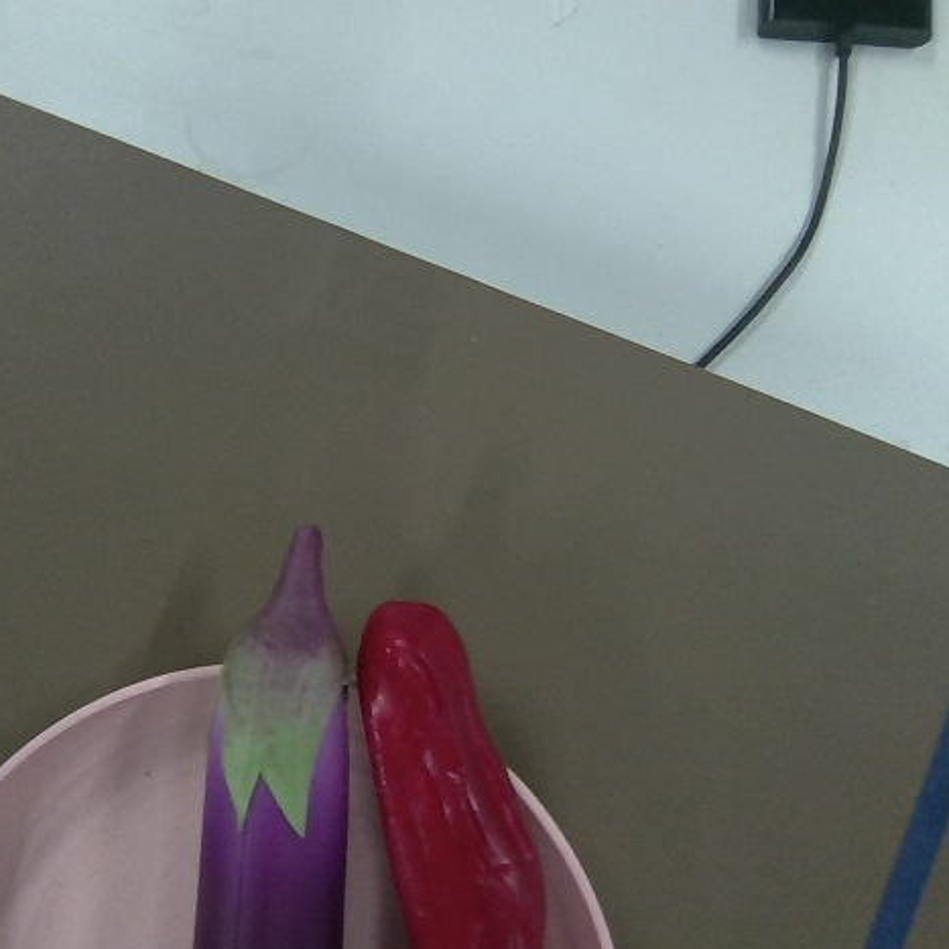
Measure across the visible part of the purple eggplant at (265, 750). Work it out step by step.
True span ≈ 3.3 cm
Edges: (211, 748), (347, 755)
Span in the image = √((347 − 211)² + (755 − 748)²) = 136 px
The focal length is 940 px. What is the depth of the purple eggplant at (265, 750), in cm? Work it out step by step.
Distance = focal length × true span ÷ span in the image = 940 × 3.3 ÷ 136 = 22.8 cm
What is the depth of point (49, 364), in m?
0.305
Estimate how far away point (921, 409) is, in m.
0.389
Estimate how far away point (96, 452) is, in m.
0.301
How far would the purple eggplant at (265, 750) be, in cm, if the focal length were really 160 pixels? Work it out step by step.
Distance = focal length × true span ÷ span in the image = 160 × 3.3 ÷ 136 = 3.9 cm
